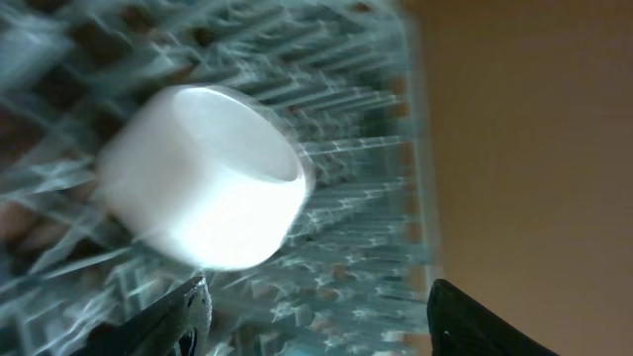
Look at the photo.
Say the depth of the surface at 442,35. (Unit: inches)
23.0 inches

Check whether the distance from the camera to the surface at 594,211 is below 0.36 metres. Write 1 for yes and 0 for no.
0

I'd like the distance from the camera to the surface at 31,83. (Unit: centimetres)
17.2 centimetres

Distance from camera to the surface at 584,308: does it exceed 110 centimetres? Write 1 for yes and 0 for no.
0

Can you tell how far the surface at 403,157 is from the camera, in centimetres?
47.2 centimetres

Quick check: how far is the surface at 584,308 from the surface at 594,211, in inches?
6.1 inches

